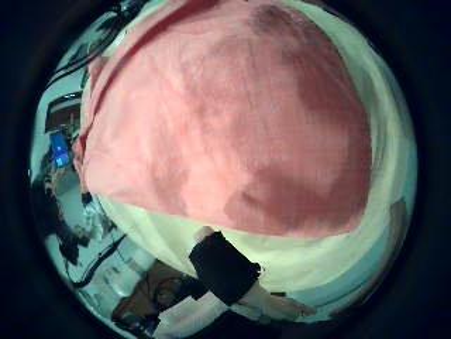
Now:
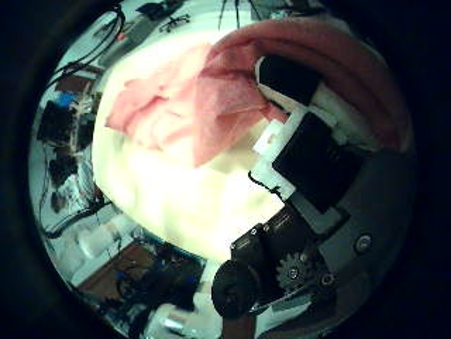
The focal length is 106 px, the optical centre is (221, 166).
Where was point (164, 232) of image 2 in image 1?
[184, 271]
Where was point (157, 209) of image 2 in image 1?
[169, 258]
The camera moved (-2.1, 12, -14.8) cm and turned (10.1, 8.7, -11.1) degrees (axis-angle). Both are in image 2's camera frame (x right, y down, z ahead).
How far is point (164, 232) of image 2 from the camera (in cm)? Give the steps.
Same point in image 1: (184, 271)
Lens distortion: too large to triangulate
Depth by eye ≈ 30.6 cm
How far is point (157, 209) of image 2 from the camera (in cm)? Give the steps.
Same point in image 1: (169, 258)
Lens distortion: too large to triangulate
Depth by eye ≈ 29.6 cm
